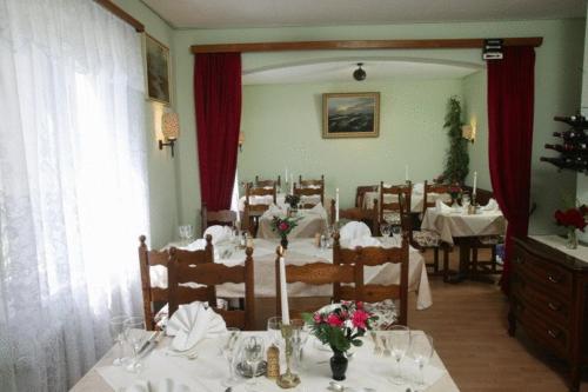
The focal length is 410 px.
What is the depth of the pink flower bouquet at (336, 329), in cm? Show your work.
Edges: (316, 338), (374, 313)
True size ~ 21.3 cm
Size in pixels = sqrt((374 - 316)**2 + (338 - 313)**2) = 63 px
Depth = focal length * true size / size in pixels = 410 * 21.3 / 63 = 138.6 cm
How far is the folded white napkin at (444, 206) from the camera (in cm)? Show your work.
Edges: (436, 201), (450, 212)
True size ~ 22.5 cm
Size in pixels = sqrt((450 - 436)**2 + (212 - 201)**2) = 18 px
Depth = focal length * true size / size in pixels = 410 * 22.5 / 18 = 512.5 cm
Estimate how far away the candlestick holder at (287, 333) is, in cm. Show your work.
Edges: (288, 323), (288, 388)
True size ~ 23.1 cm
Size in pixels = 388 - 323 = 65 px
Depth = focal length * true size / size in pixels = 410 * 23.1 / 65 = 145.7 cm
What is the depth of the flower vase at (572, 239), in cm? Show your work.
Edges: (572, 227), (572, 249)
True size ~ 16.1 cm
Size in pixels = 249 - 227 = 22 px
Depth = focal length * true size / size in pixels = 410 * 16.1 / 22 = 300.0 cm
